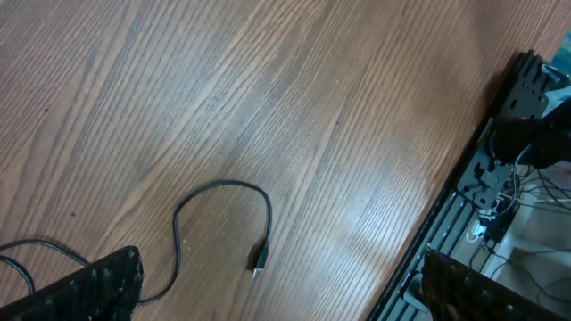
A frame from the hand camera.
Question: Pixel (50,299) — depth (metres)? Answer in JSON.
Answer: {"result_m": 0.060}

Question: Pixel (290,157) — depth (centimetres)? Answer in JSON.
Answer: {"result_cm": 38.5}

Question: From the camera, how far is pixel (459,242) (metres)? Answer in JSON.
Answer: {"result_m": 0.431}

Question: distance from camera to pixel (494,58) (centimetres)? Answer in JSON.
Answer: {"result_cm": 44.8}

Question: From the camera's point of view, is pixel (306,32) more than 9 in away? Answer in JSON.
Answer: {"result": true}

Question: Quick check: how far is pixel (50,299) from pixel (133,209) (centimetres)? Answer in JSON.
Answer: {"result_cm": 31.7}

